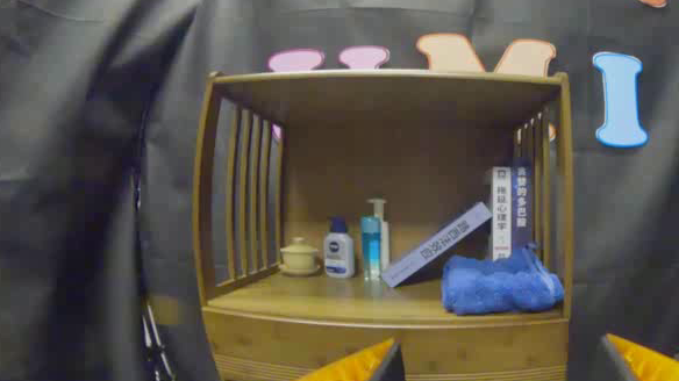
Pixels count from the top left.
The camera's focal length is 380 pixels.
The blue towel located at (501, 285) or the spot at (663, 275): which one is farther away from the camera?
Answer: The spot at (663, 275)
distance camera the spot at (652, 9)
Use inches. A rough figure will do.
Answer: ~29 inches
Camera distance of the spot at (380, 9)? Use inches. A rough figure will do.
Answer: ~35 inches
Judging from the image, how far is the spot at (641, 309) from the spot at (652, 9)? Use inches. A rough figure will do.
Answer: ~42 inches
